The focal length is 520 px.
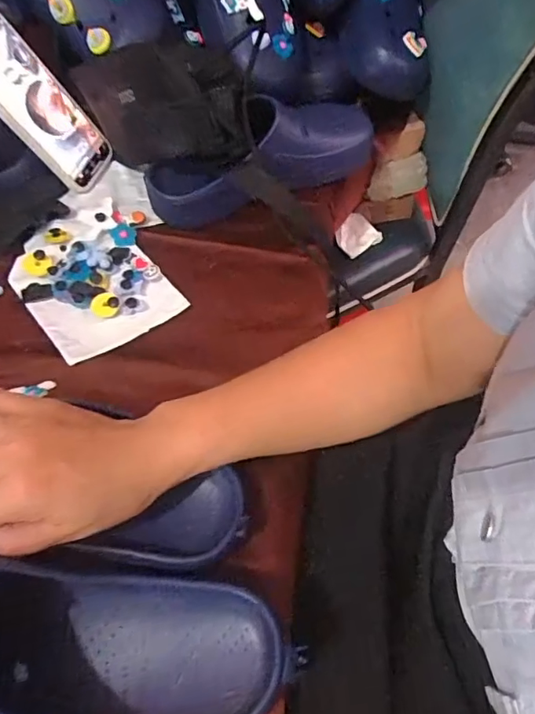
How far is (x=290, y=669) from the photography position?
0.30 m

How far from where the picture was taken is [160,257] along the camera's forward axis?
1.753 ft

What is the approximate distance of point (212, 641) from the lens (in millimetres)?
321

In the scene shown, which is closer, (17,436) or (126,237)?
(17,436)

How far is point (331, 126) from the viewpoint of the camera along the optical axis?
57.5 centimetres

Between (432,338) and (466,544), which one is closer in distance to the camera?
(466,544)

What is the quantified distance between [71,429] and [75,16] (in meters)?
0.47

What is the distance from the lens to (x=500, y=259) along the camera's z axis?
0.29 meters

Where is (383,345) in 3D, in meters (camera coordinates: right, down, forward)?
(0.083, -0.008, 0.363)

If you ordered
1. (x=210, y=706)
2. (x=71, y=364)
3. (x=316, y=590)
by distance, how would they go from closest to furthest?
(x=210, y=706) → (x=316, y=590) → (x=71, y=364)

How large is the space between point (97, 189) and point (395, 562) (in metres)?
0.49

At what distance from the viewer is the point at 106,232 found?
1.808 feet

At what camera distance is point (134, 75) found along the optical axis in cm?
53.3

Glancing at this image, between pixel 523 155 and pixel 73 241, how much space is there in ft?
1.74

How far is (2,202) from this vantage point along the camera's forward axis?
0.55m

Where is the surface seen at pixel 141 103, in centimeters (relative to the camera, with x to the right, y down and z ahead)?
(-12.4, -25.4, 54.0)

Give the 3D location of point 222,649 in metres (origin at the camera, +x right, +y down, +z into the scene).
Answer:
(-0.026, 0.177, 0.318)

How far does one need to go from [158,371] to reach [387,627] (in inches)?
10.72

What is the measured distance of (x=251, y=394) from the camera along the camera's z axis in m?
0.36

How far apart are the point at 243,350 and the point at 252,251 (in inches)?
4.96

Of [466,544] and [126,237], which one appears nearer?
[466,544]

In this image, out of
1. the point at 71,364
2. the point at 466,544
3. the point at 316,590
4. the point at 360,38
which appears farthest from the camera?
the point at 360,38

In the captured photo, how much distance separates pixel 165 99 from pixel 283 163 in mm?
129
